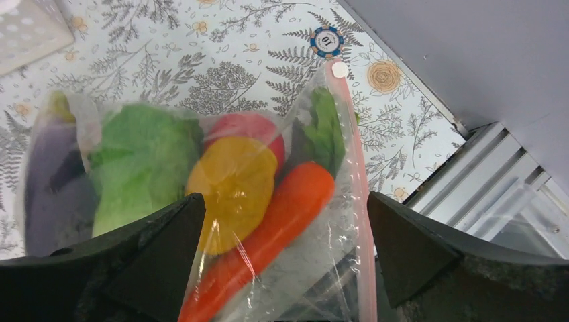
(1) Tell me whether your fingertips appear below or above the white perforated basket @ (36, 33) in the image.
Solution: Below.
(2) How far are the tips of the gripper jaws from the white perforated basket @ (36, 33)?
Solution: 32.8 centimeters.
